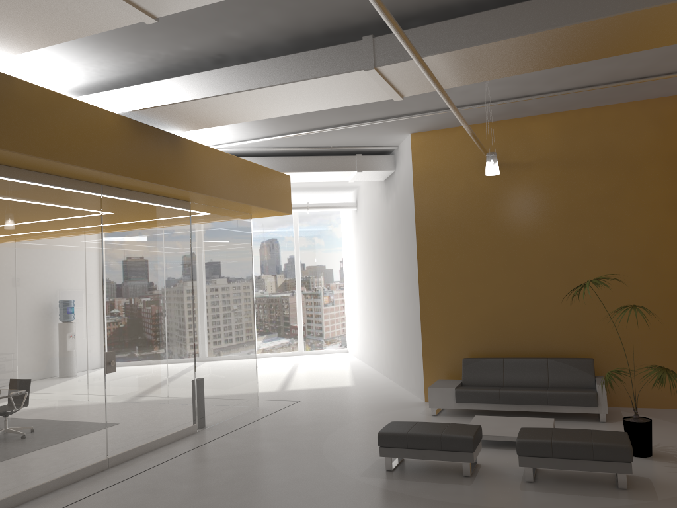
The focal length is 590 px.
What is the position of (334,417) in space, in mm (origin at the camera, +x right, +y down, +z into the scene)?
(-65, 2465, 8867)

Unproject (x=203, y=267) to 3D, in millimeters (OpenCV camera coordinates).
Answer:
(-1997, 201, 8702)

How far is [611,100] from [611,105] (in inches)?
8.2

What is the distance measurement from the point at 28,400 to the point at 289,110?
163 inches

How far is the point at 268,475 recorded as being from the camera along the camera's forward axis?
620 centimetres

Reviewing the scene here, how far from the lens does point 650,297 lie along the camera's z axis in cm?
852

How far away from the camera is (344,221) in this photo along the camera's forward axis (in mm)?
17534

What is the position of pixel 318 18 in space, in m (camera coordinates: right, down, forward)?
(-0.19, -2.24, 5.56)

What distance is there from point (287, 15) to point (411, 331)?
248 inches

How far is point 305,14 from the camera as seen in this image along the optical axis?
5.47 meters

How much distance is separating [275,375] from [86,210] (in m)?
7.77

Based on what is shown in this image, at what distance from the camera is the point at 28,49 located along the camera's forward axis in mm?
5041

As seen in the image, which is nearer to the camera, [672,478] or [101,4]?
[101,4]

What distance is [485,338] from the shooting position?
369 inches

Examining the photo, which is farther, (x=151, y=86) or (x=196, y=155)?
(x=196, y=155)

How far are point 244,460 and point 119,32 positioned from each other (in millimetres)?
4775

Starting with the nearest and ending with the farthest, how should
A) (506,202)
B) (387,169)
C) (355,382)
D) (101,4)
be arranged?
(101,4), (506,202), (387,169), (355,382)

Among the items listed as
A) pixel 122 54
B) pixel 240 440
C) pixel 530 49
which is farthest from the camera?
pixel 240 440

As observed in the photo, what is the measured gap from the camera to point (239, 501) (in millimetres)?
5471

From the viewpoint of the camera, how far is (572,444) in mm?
5439

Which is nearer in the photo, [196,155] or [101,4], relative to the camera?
[101,4]

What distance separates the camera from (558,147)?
9064 millimetres

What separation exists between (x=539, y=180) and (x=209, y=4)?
5913 mm
